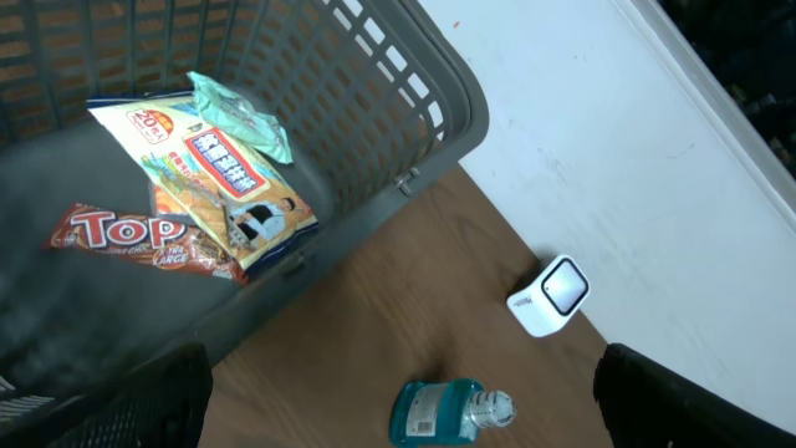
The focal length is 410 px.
Q: Vector, fingertips to the red bar wrapper, camera axes x right, y down, z forward, cm.
A: (-23.7, -1.5, 30.4)
Q: Tell me the coordinates of the pale green packet in the camera's frame of reference, where the axes are x right, y down, z forward, in cm.
A: (-19.2, -12.6, 44.0)
